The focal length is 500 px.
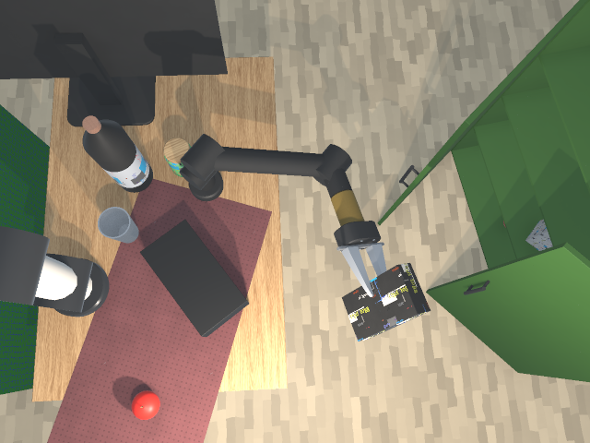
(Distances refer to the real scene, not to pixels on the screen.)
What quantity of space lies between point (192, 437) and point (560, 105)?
4.077 feet

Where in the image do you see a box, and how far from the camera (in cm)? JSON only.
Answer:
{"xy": [194, 279], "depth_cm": 110.4}

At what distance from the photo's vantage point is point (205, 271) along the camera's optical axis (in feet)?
3.637

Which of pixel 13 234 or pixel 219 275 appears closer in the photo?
pixel 13 234

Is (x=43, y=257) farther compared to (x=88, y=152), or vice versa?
(x=88, y=152)

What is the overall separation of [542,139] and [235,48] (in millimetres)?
1268

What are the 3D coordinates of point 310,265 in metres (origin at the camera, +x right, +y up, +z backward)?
(0.059, -0.169, -1.920)

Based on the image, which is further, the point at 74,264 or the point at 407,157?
the point at 407,157

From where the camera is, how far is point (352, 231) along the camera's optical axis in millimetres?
963

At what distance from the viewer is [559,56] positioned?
1.360 metres

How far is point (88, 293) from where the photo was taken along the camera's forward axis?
1.131 m

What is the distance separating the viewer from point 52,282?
910 millimetres

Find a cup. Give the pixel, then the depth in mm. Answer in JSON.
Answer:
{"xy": [117, 225], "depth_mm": 1196}

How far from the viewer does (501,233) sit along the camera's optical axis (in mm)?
1968

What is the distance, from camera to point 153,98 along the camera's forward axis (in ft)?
4.230

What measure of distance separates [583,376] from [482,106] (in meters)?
0.886

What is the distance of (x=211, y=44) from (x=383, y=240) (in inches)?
43.77

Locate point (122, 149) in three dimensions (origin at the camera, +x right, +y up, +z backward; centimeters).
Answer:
(-35.3, 14.8, -101.9)

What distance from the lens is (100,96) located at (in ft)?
4.050

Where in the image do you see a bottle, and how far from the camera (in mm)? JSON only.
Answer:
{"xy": [116, 154], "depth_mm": 1016}
